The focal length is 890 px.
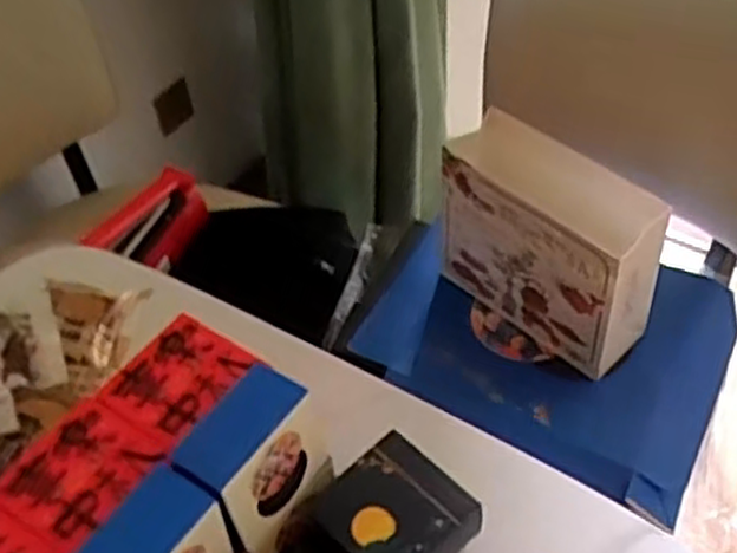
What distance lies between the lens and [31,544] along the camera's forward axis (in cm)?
53.5

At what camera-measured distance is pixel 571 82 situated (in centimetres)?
131.0

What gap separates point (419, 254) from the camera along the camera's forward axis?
1.232 metres

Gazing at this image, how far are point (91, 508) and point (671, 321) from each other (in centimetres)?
76.8

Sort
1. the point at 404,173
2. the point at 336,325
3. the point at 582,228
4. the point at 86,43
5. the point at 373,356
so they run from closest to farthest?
the point at 582,228 < the point at 373,356 < the point at 336,325 < the point at 86,43 < the point at 404,173

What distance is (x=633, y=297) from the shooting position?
3.336 ft

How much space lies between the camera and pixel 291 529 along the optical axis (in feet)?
2.088

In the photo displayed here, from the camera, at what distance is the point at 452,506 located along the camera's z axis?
1.958 ft

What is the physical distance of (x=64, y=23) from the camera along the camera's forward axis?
131.0cm

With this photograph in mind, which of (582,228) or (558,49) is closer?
(582,228)

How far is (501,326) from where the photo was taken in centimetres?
112.6

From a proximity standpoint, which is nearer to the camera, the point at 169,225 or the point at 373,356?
the point at 373,356

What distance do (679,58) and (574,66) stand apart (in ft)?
0.484

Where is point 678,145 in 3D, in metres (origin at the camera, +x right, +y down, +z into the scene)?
(0.495, -0.209, 1.401)

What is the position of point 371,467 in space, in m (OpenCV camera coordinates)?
(0.002, 0.133, 0.622)

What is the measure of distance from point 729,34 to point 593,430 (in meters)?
0.560

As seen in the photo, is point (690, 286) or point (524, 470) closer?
point (524, 470)

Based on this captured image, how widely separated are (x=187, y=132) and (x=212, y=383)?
1.425 metres

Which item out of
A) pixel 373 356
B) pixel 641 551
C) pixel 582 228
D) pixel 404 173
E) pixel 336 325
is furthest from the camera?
pixel 404 173

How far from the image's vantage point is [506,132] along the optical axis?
1028mm

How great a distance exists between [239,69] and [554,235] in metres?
0.968

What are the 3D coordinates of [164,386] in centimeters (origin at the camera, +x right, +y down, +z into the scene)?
(-13.6, 7.4, 60.4)

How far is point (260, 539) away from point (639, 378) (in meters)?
0.595
